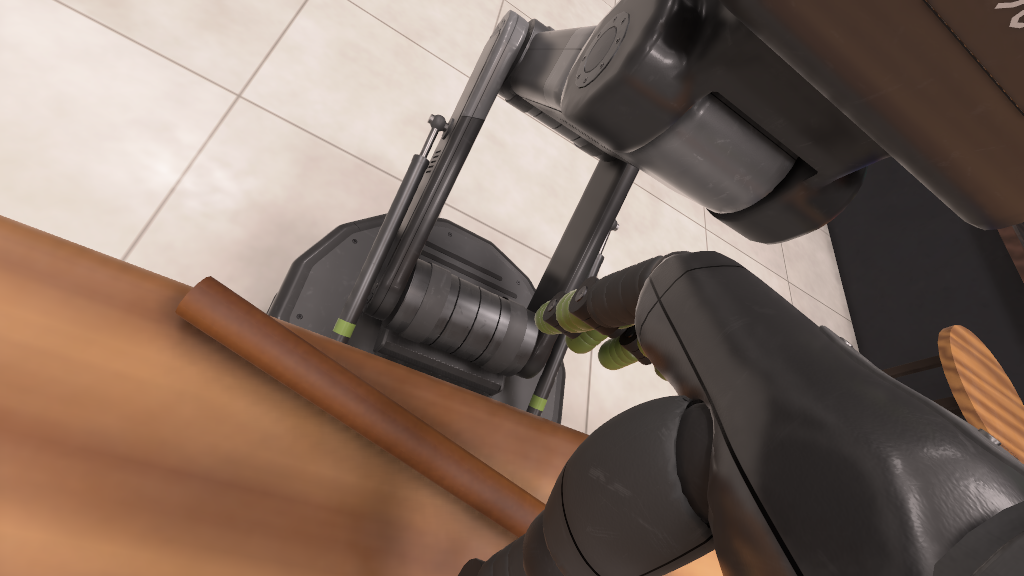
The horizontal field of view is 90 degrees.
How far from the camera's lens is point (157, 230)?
910 millimetres

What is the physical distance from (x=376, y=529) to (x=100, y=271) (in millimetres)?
125

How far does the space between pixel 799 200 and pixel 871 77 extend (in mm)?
170

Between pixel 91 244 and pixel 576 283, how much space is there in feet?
2.626

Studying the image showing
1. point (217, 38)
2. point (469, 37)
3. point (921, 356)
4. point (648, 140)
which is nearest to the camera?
point (648, 140)

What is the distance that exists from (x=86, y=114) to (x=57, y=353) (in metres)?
1.055

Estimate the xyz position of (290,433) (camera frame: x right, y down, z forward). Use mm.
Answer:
(-76, 50, 176)

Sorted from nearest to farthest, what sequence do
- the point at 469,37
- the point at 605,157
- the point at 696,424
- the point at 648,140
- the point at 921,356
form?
the point at 696,424 → the point at 648,140 → the point at 605,157 → the point at 469,37 → the point at 921,356

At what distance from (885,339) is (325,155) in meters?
2.282

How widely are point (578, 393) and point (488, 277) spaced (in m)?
0.483

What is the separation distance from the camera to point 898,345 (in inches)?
82.59

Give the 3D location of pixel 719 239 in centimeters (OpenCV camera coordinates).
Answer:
(79.8, -18.6, 197.0)

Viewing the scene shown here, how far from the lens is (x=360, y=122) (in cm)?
125.8

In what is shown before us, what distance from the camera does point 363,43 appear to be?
1.373m

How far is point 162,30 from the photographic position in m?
1.073

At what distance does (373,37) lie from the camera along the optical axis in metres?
1.403

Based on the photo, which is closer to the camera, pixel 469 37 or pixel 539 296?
pixel 539 296

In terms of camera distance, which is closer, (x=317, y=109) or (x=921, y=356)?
(x=317, y=109)

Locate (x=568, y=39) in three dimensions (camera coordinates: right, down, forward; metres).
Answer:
(0.061, -0.270, 0.556)

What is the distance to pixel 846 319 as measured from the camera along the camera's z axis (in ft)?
7.503

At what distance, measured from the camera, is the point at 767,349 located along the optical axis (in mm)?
92

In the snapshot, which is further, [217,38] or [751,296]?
[217,38]

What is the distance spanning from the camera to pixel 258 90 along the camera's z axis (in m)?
1.139
